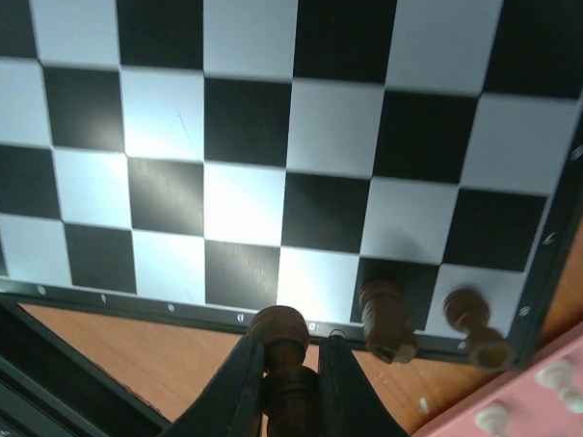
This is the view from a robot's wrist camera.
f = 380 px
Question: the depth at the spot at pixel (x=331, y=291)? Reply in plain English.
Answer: Estimated at 156 millimeters.

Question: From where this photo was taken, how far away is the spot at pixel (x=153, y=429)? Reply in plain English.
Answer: About 240 millimeters from the camera.

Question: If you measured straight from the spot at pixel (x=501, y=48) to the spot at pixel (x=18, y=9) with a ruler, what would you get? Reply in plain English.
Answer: roughly 166 millimeters

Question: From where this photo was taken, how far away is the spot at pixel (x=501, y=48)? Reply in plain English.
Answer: Around 120 millimeters.

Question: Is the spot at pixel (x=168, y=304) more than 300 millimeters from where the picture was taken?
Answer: no

